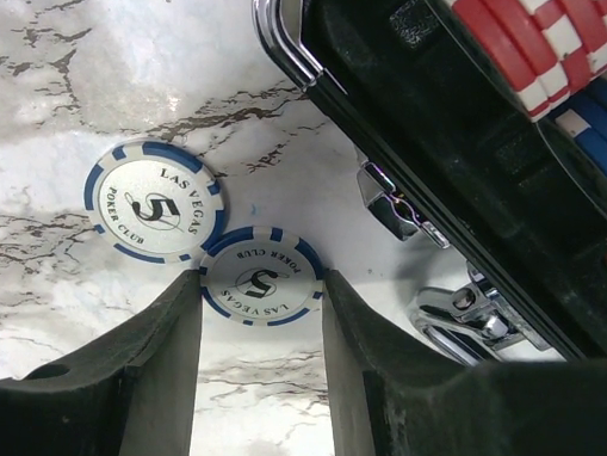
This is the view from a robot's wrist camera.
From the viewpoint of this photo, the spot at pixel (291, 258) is 14.6 centimeters away.
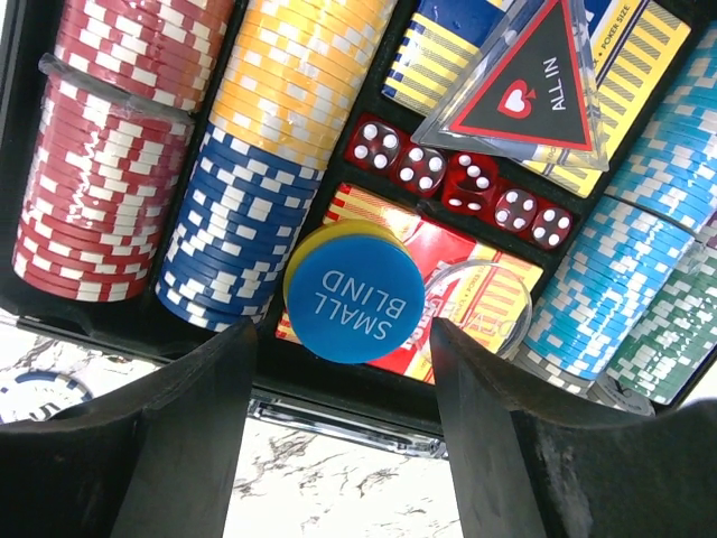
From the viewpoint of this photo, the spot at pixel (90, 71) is 11.3 centimeters away.
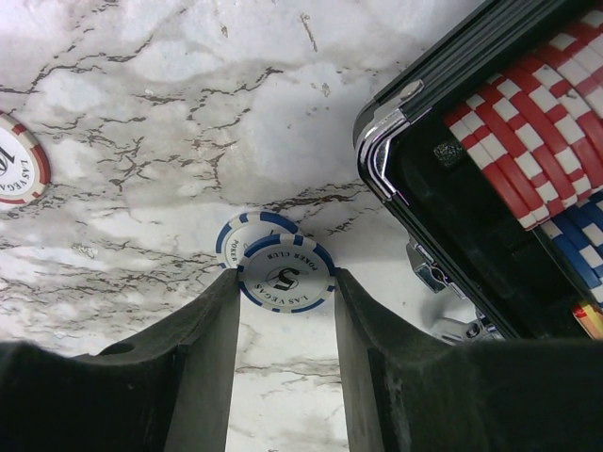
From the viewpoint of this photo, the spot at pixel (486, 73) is 8.7 centimeters away.
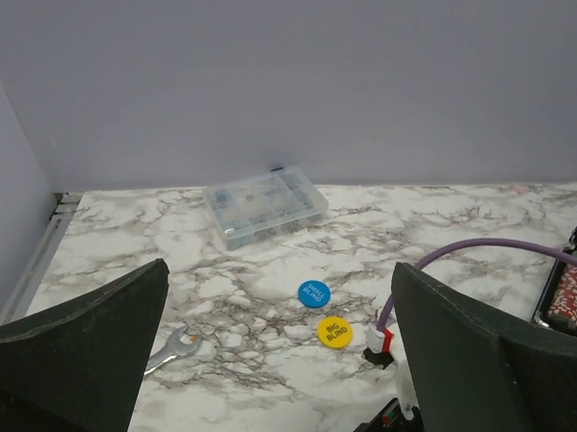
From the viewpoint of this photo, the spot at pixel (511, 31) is 62.3 centimeters away.
